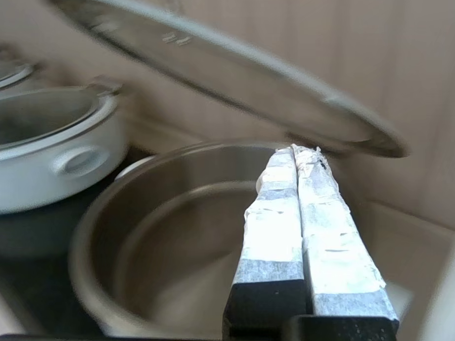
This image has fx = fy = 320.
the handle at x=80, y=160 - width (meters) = 0.046
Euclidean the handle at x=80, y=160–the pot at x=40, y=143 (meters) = 0.060
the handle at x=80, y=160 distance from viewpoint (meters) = 0.520
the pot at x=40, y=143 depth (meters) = 0.480
